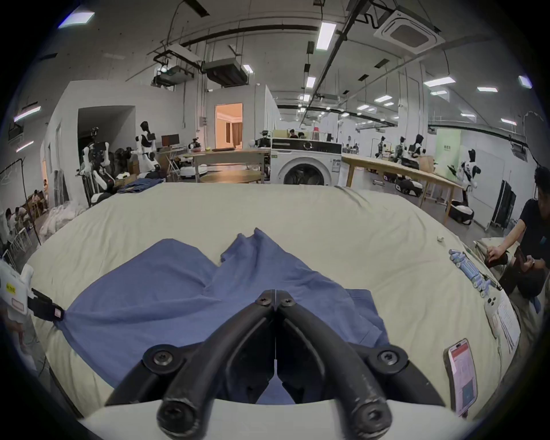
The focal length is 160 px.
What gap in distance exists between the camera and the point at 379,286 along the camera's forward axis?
0.266 m

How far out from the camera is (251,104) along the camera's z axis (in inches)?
196.36

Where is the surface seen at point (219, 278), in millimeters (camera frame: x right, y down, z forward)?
(-103, 108, 278)

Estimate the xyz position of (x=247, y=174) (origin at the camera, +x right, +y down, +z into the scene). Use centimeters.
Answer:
(-31.6, -53.4, 183.0)

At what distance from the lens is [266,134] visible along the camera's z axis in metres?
2.480

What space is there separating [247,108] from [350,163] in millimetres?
5578

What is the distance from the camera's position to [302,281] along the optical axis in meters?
0.278

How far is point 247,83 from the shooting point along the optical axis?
184.46 inches

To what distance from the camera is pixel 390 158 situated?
4808 mm

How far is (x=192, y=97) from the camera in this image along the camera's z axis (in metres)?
4.267

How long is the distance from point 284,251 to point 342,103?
8572 millimetres

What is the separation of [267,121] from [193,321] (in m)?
6.937

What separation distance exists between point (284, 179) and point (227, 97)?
5882 millimetres

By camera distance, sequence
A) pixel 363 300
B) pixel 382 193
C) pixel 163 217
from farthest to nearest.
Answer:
1. pixel 382 193
2. pixel 163 217
3. pixel 363 300

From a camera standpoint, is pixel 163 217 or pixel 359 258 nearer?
pixel 359 258

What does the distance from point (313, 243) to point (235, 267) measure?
201 mm

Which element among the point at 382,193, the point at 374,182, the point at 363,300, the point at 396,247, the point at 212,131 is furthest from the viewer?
the point at 212,131

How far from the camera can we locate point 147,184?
843 millimetres

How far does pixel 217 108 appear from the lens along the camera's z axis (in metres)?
5.269

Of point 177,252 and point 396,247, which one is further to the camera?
point 396,247

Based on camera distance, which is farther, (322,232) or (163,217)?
(163,217)

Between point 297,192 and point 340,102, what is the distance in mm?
8260

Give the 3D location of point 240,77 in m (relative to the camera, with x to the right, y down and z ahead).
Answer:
(-1.178, -4.922, 4.134)
